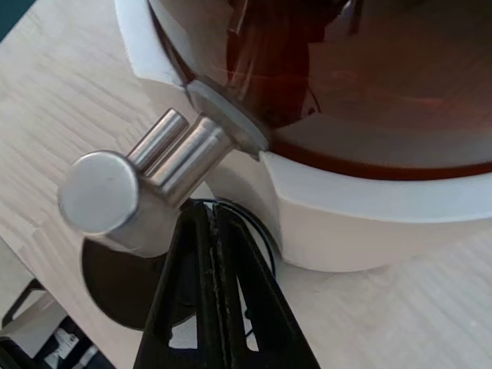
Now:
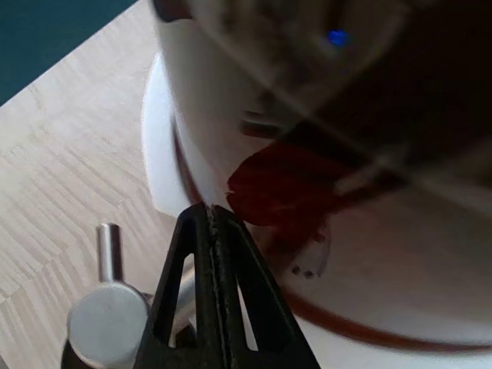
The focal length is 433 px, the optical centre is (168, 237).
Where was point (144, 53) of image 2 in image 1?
out of view
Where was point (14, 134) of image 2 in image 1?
[21, 66]
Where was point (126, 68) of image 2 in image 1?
out of view
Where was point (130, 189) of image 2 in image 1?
[142, 103]
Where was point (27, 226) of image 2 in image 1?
[47, 156]
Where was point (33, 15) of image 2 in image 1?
out of view
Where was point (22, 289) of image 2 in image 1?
[51, 217]
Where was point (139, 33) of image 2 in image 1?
out of view
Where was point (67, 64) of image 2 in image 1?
out of view
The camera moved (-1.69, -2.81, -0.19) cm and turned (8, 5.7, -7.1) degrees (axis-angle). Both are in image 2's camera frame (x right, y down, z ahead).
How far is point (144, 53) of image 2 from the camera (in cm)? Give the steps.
Same point in image 1: out of view, so can't triangulate
Depth by eye ≈ 47.3 cm
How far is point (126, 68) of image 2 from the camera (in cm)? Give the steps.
Same point in image 1: out of view, so can't triangulate
Depth by eye ≈ 47.0 cm
